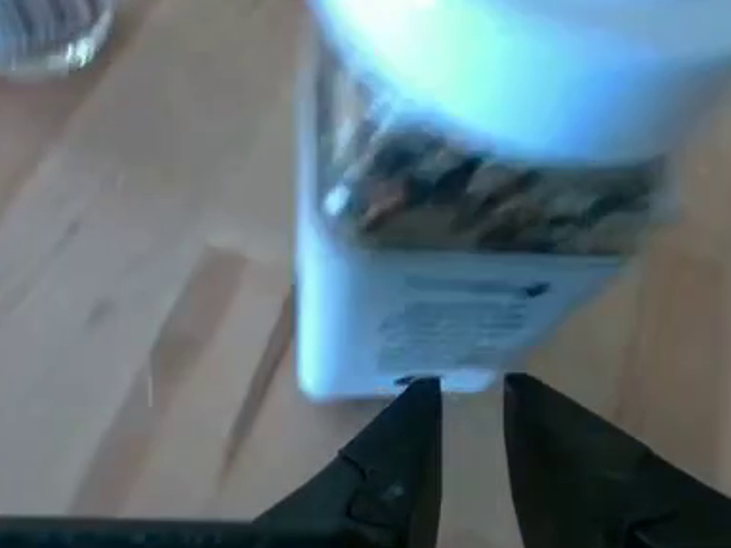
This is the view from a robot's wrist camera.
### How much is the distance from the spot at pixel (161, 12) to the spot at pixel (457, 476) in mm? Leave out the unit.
148

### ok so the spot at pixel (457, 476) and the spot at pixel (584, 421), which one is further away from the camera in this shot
spot at pixel (457, 476)

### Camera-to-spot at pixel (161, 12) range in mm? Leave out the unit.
179

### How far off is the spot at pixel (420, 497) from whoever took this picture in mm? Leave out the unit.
67

